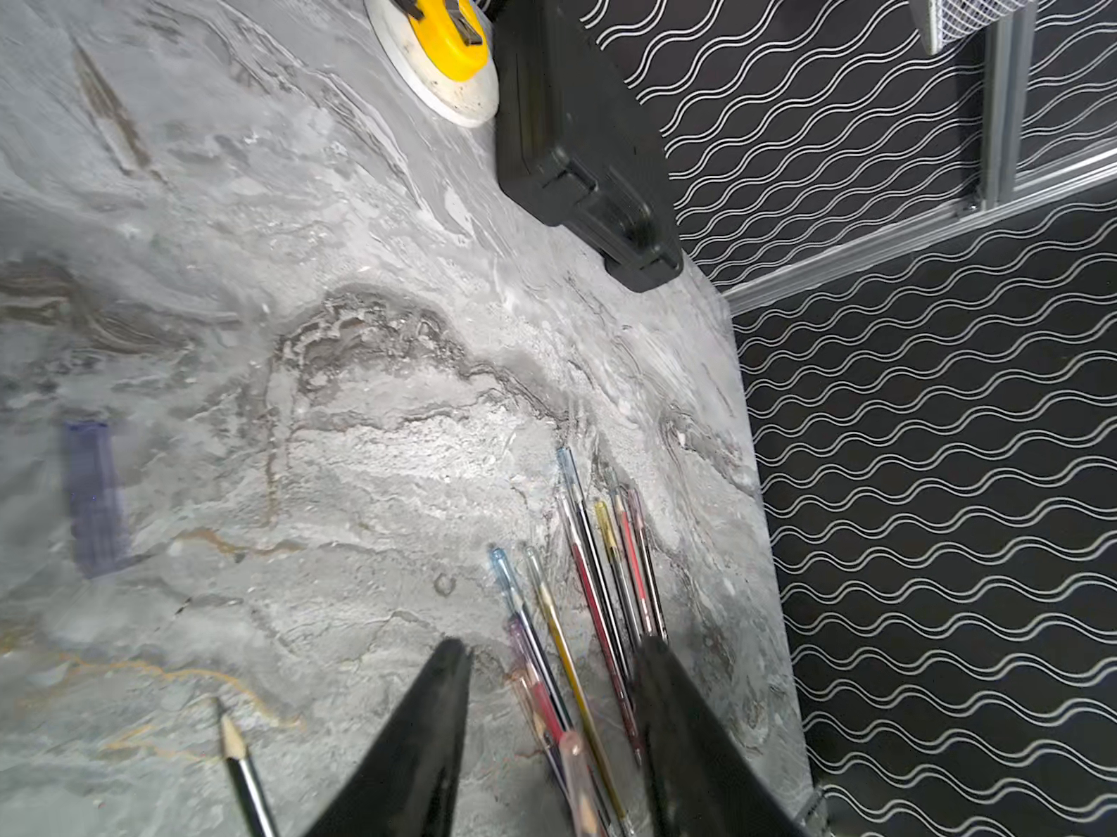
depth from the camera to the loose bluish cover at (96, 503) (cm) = 15.6
